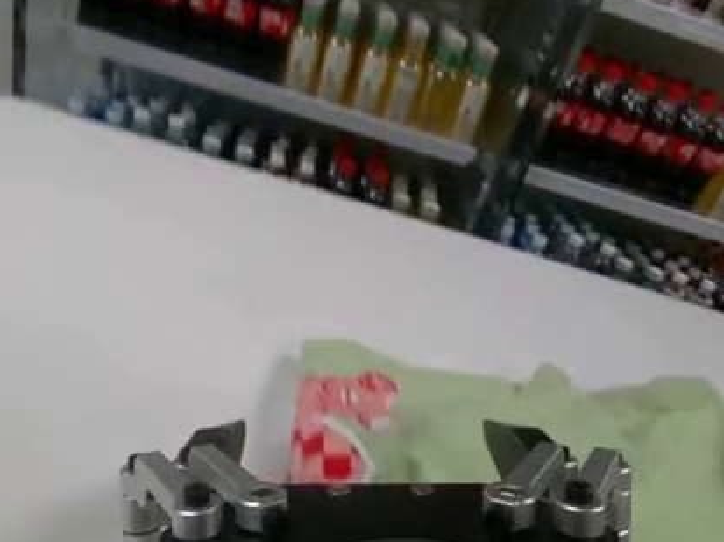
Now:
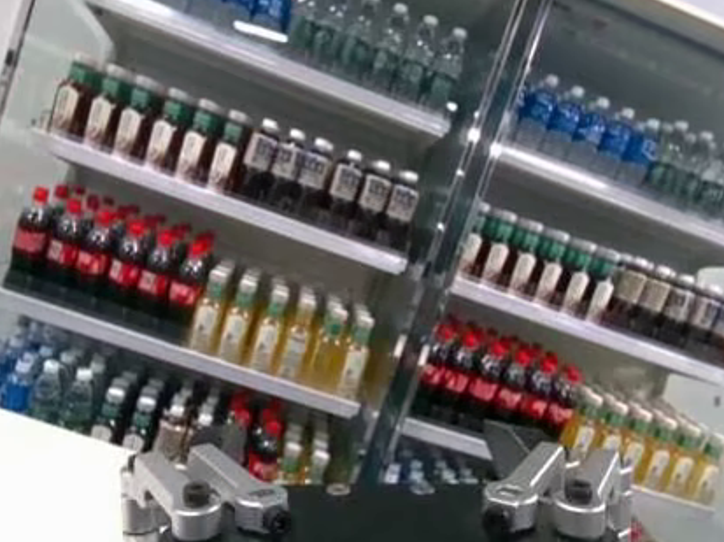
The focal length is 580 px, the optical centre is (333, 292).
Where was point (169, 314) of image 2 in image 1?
[261, 49]
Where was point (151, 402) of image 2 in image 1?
[249, 151]
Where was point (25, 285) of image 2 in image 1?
[101, 19]
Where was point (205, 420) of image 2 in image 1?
[308, 169]
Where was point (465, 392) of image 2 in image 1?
[601, 134]
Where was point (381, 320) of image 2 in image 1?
[505, 48]
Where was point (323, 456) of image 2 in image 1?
[433, 208]
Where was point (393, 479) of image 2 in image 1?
[508, 232]
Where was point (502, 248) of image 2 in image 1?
out of view
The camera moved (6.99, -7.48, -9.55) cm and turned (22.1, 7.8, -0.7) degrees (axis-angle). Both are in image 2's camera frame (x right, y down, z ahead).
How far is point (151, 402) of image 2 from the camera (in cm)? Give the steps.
In image 1: (249, 151)
Lens distortion: small
With the camera's turn undone = (249, 151) rotated by (-22.1, -7.8, 0.7) degrees = (168, 376)
Disparity in y = 376 - 402 = -26 px
Pixels from centre = 376 - 292 = 84 px
Depth = (focal length * move down - pixels from centre * move ahead) / disparity = (580 * (-7.48) - 84 * (-9.55)) / (-26) = (-4338.4 - (-802.2)) / (-26) = -3536.2 / (-26) = 136.0 cm
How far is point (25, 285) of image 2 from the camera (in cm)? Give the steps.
In image 1: (101, 19)
Lens distortion: small
With the camera's turn undone = (101, 19) rotated by (-22.1, -7.8, 0.7) degrees = (34, 249)
Disparity in y = 249 - 285 = -36 px
Pixels from centre = 249 - 292 = -43 px
Depth = (focal length * move down - pixels from centre * move ahead) / disparity = (580 * (-7.48) - (-43) * (-9.55)) / (-36) = (-4338.4 - 410.65) / (-36) = -4749.05 / (-36) = 131.9 cm
